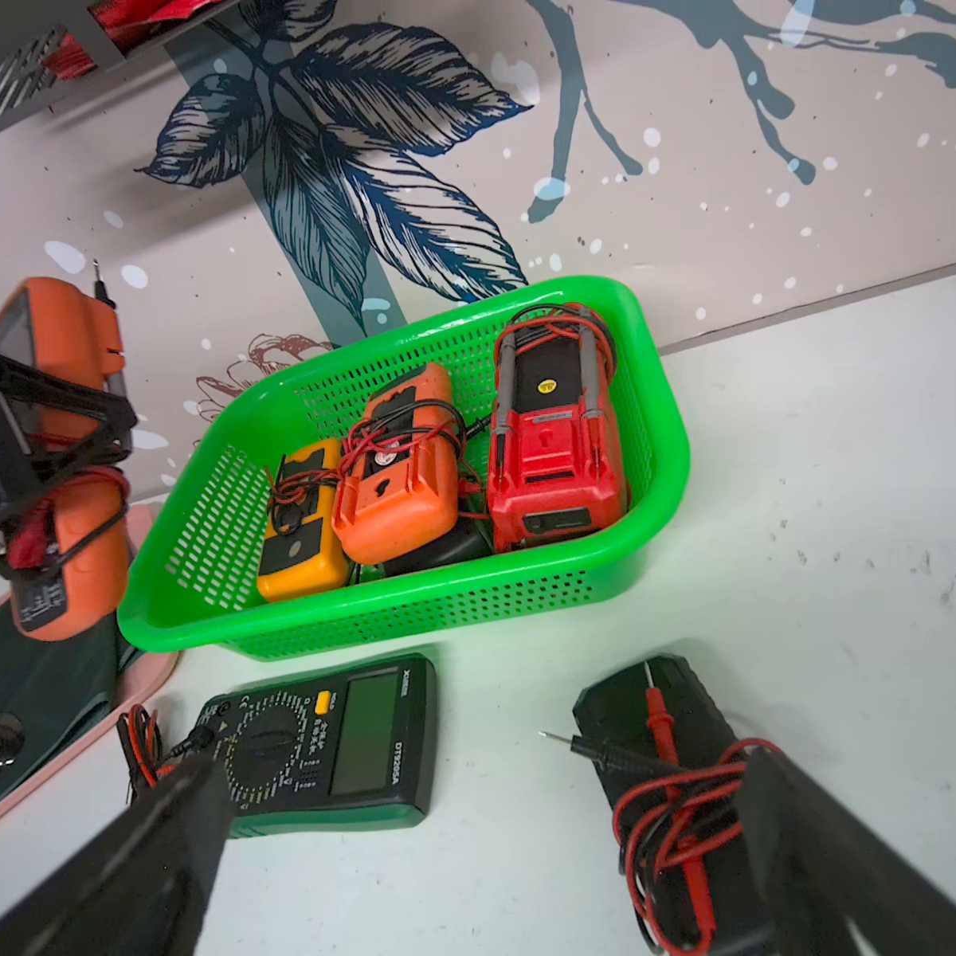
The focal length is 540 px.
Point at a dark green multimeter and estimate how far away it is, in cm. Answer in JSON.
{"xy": [325, 745], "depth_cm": 31.7}
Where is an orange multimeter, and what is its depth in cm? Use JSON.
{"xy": [399, 489], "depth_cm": 33.7}
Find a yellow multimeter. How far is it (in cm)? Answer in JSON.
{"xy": [303, 566], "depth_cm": 40.3}
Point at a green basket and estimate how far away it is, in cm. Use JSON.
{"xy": [192, 602], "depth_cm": 39.6}
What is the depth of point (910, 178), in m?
0.447
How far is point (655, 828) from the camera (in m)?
0.218
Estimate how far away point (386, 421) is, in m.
0.395
